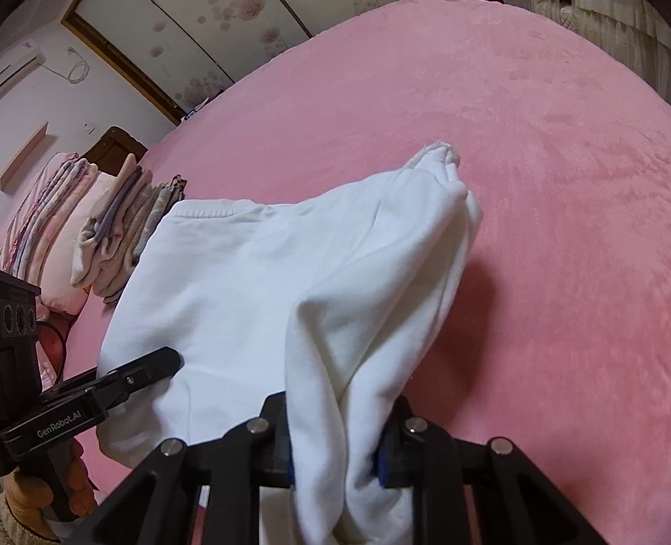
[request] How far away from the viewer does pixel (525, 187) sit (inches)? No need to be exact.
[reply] 6
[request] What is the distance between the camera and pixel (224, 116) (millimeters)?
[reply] 786
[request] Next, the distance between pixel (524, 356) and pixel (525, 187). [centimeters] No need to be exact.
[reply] 11
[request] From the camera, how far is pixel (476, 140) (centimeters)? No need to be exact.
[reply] 20
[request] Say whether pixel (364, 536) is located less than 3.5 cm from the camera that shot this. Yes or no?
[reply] no
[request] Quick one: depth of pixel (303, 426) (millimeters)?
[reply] 71
